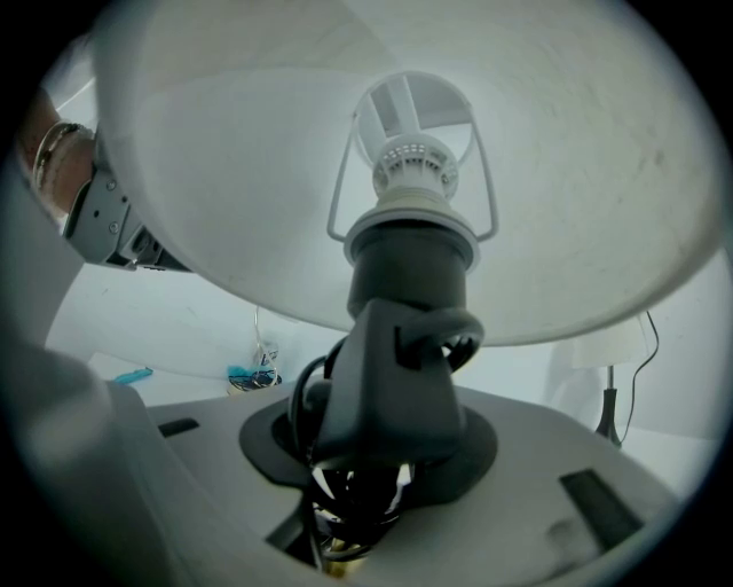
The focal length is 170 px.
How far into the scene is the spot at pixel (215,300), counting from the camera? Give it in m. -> Depth: 0.43 m.
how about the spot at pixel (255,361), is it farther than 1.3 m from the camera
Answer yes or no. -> no
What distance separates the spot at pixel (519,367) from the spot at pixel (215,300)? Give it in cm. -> Just about 90 cm.
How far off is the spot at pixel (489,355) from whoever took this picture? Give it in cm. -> 40 cm from the camera.
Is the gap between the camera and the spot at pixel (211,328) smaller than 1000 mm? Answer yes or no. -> yes
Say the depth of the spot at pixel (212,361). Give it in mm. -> It's 410 mm away.
